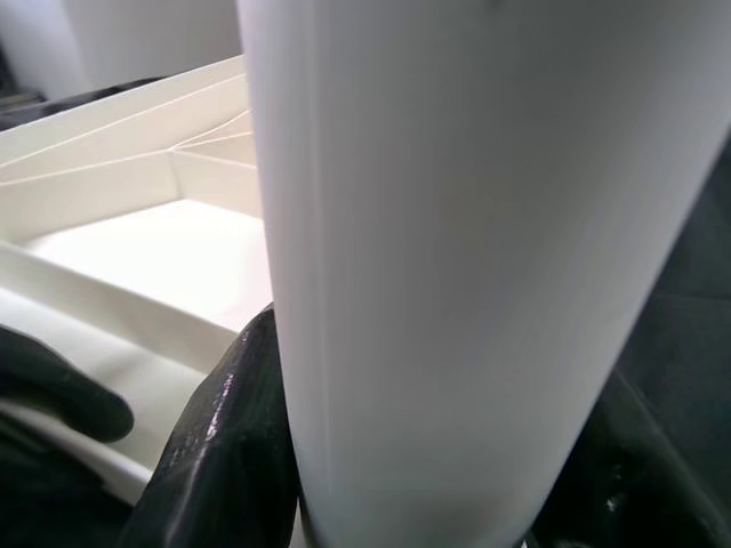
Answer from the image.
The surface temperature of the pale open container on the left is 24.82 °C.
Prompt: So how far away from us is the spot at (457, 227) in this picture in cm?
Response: The depth is 5.2cm.

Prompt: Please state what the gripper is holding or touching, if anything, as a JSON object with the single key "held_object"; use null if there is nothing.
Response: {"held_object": "smooth white object"}

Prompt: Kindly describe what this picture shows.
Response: A close-up view shows a smooth white object between dark, glossy gripper fingers, with a white open tray or box behind it on the left.

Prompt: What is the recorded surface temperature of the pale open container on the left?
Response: The recorded surface temperature is 24.82 °C.

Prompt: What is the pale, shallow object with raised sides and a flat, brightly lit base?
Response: A white tray or box

